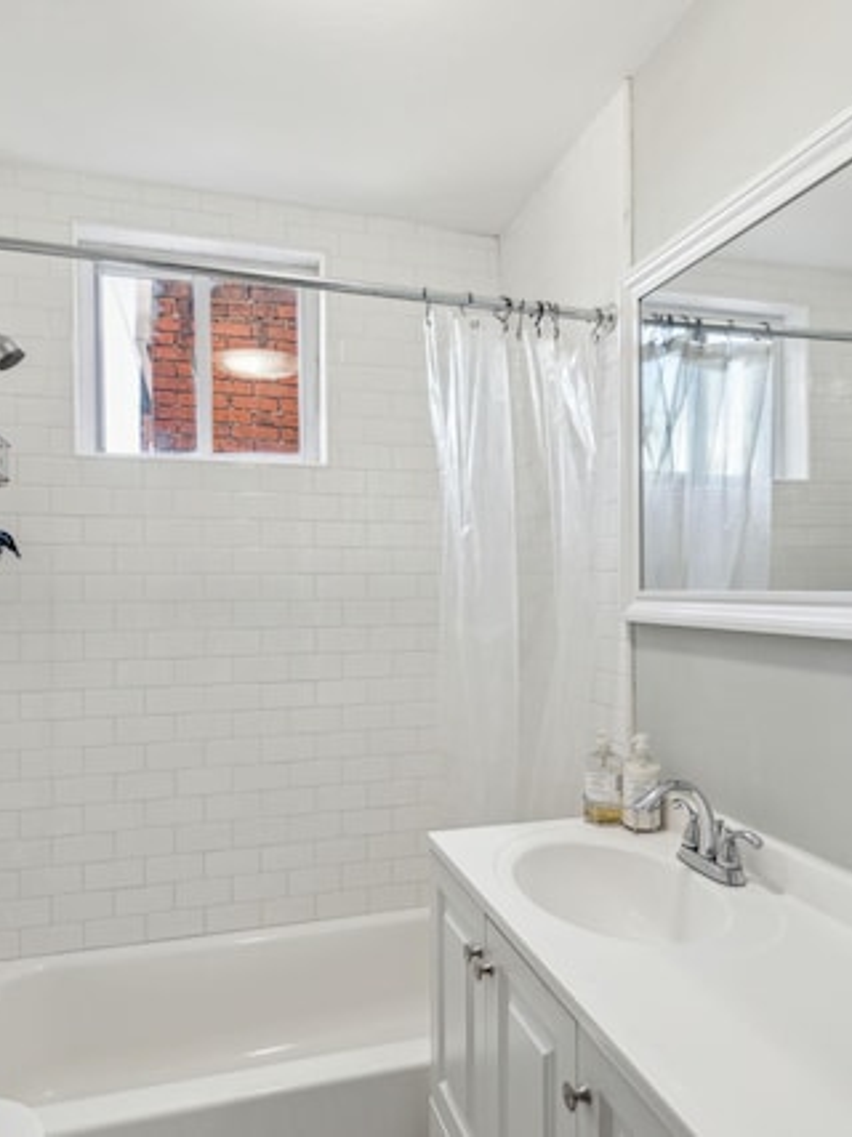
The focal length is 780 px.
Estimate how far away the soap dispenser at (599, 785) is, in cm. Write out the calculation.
Edge pixels: (602, 734), (601, 825)
Physical size ≈ 20.0 cm
Size in pixels = √((602 − 601)² + (825 − 734)²) = 91 px
Depth = focal length × physical size / size in pixels = 780 × 20.0 / 91 = 171.4 cm
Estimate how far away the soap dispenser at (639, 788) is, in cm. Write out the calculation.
Edge pixels: (640, 732), (644, 833)
Physical size ≈ 21.9 cm
Size in pixels = √((644 − 640)² + (833 − 732)²) = 101 px
Depth = focal length × physical size / size in pixels = 780 × 21.9 / 101 = 169.1 cm
